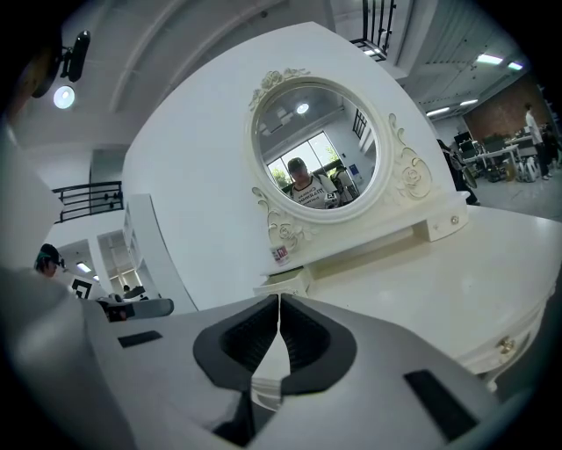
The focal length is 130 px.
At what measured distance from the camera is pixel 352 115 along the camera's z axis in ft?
1.220

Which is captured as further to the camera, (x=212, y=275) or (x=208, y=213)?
(x=212, y=275)

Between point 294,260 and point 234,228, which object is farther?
point 234,228

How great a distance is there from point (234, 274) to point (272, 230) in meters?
0.416

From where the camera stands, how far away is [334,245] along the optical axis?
42.2cm

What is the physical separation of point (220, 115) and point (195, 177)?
0.410 m

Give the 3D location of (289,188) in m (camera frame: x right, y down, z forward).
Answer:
(0.029, -0.156, 0.514)

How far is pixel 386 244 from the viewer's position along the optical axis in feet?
1.209

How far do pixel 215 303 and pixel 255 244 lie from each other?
0.718 m

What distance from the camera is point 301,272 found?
399 millimetres

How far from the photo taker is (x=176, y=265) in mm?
1074

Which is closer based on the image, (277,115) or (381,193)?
(381,193)

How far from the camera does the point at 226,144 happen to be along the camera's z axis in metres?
0.605

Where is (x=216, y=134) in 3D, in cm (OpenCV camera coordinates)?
(-37.1, -52.6, 61.6)

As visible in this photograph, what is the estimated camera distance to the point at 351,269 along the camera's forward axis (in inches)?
15.13

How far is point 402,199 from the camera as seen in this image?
1.169ft

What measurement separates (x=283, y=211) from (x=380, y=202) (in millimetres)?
359

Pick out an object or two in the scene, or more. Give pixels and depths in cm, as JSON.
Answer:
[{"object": "drawer", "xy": [286, 282], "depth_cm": 36.2}]
